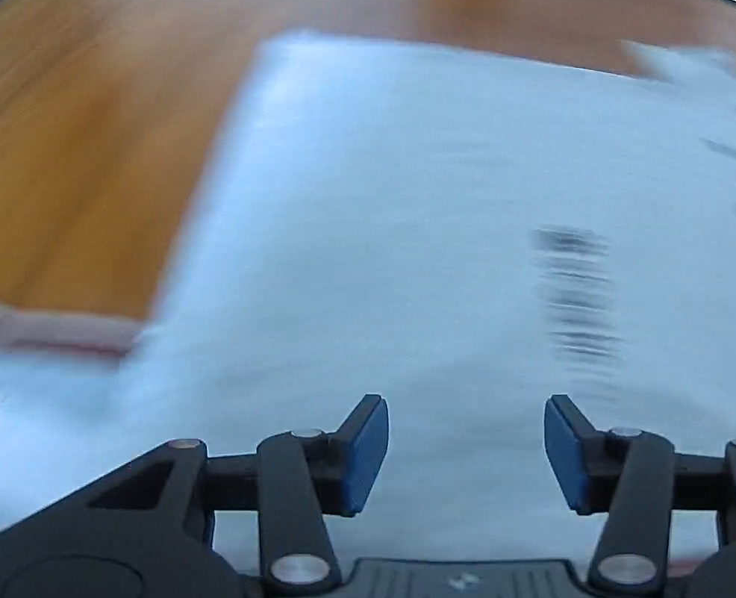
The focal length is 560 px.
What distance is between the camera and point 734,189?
409 millimetres

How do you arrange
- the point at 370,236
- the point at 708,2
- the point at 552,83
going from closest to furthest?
the point at 370,236
the point at 552,83
the point at 708,2

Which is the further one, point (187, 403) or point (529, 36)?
point (529, 36)

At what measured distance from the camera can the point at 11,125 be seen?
0.429 meters

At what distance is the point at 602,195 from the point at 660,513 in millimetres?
363

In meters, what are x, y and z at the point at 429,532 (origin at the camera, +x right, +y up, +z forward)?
(0.024, -0.101, 0.227)

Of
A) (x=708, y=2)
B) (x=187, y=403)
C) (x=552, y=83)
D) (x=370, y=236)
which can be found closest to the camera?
(x=187, y=403)

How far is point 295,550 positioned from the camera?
0.222 feet

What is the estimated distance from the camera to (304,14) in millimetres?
576

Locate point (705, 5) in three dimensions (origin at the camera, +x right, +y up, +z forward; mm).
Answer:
(616, 565, 808)

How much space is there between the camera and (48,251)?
33.2 cm

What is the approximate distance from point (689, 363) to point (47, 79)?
625 millimetres

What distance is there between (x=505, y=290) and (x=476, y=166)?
0.391 ft

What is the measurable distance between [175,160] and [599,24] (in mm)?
573

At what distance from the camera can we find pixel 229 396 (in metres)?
0.270

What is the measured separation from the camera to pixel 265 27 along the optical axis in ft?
1.806

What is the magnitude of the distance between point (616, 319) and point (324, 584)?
289 millimetres

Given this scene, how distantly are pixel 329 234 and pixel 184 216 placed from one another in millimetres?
100

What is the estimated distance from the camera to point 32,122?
16.97 inches

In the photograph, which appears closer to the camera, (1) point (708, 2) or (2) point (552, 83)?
(2) point (552, 83)

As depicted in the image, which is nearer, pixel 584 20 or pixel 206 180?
pixel 206 180

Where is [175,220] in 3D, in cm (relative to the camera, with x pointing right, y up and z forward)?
(-12.8, 5.0, 35.1)

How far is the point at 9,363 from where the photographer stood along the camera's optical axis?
277mm
